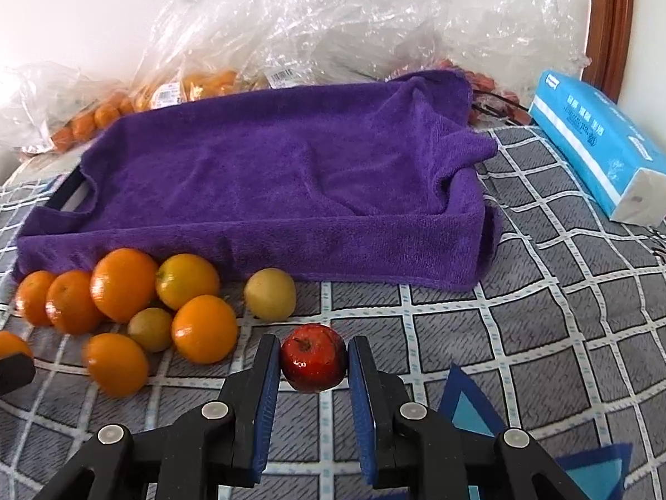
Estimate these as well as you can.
(1) To reach the yellowish fruit at [268, 292], which is stationary, would the purple towel at [327, 181] move closer to the camera or farther from the camera?
Solution: Closer
(2) depth check: moving the small red apple to the yellowish fruit at [268, 292], does it go closer to the camera or farther from it?
Solution: Farther
(3) With the gripper camera view in mind, would the yellowish fruit at [268, 292] be narrower than 0.5 inches? Write 1 for yes and 0 for no.
Solution: 0
(4) As seen in the frame, should the small red apple be carried up or down to reach the purple towel at [327, 181]?
Solution: Up
(5) Toward the purple towel at [327, 181] in the image: is the yellowish fruit at [268, 292] moved up or down?
Solution: Up
